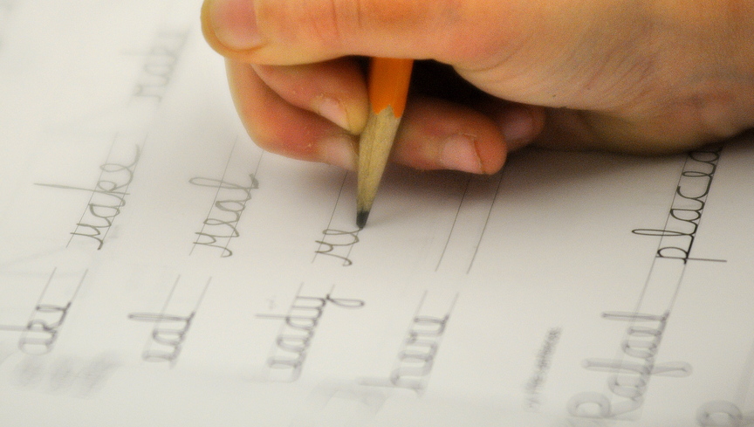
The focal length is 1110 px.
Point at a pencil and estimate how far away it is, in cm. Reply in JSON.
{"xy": [380, 127], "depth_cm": 18.2}
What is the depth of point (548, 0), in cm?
17.0
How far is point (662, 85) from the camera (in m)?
0.187
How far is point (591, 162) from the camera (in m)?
0.192
